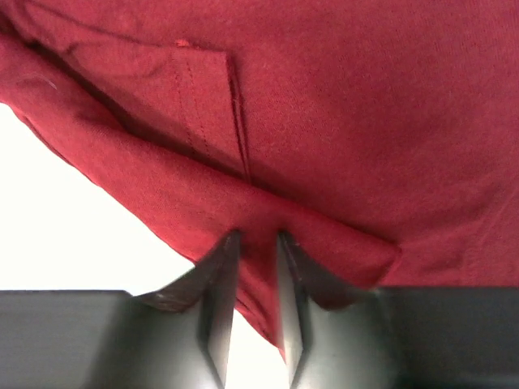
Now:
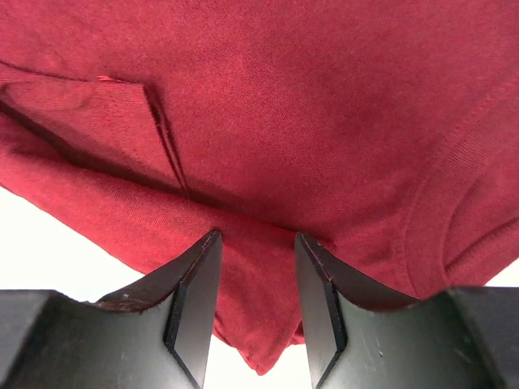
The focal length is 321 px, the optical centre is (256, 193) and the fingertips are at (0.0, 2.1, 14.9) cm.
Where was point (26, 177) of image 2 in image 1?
[88, 146]
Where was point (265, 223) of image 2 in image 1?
[329, 218]
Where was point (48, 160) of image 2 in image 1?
[113, 130]
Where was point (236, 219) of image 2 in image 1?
[302, 211]
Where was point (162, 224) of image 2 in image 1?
[224, 209]
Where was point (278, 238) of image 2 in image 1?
[342, 235]
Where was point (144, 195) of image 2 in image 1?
[210, 177]
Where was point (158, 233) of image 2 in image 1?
[216, 218]
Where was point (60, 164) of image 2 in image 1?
[125, 135]
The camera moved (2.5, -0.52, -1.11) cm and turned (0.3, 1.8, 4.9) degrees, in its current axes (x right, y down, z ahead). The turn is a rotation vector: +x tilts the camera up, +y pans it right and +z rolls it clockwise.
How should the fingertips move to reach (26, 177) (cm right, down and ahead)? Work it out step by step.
Same point in image 1: (88, 146)
Lens distortion: small
With the camera's turn undone = (88, 146) rotated by (-0.3, -1.8, -4.9) degrees = (72, 162)
Disparity in x = 72 - 26 = 46 px
Pixels from centre = 72 - 256 = -184 px
Depth = (focal length · move right - pixels from centre · move ahead) / disparity = (321 · 2.5 - (-184) · (-1.11)) / 46 = (802.5 - 204.24) / 46 = 598.26 / 46 = 13.0 cm
Right of the camera ≈ -9.5 cm
Down from the camera ≈ -0.7 cm
From the fingertips = (right, down, depth) - fingertips = (-9.5, -0.7, 13.0) - (0.0, 2.1, 14.9) = (-9.5, -2.8, -1.9) cm
Between the fingers? no
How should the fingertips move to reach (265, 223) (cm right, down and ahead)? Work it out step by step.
Same point in image 1: (329, 218)
Lens distortion: small
With the camera's turn undone = (329, 218) rotated by (-0.3, -1.8, -4.9) degrees = (320, 214)
Disparity in x = 320 - 265 = 55 px
Pixels from centre = 320 - 256 = 64 px
Depth = (focal length · move right - pixels from centre · move ahead) / disparity = (321 · 2.5 - 64 · (-1.11)) / 55 = (802.5 - (-71.04)) / 55 = 873.54 / 55 = 15.9 cm
Right of the camera = (x - centre x) · depth / focal length = (265 - 256) · 15.9 / 321 = 0.4 cm
Down from the camera = (y - centre y) · depth / focal length = (223 - 193) · 15.9 / 321 = 1.5 cm
From the fingertips = (right, down, depth) - fingertips = (0.4, 1.5, 15.9) - (0.0, 2.1, 14.9) = (0.4, -0.6, 1.0) cm
Between the fingers? maybe
